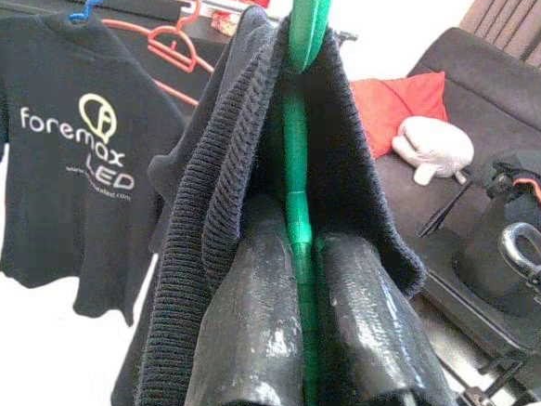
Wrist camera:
For the log: distance between pixel (518, 178) and pixel (219, 156) (cm)? Say it as you would aloud.
=> ninety-eight centimetres
Quick one: depth of pixel (44, 68) (cm)? Say it as you would aloud.
=> fifty-five centimetres
Depth to pixel (518, 178), please. Use cm. Say it as you would aloud.
=> eighty-seven centimetres
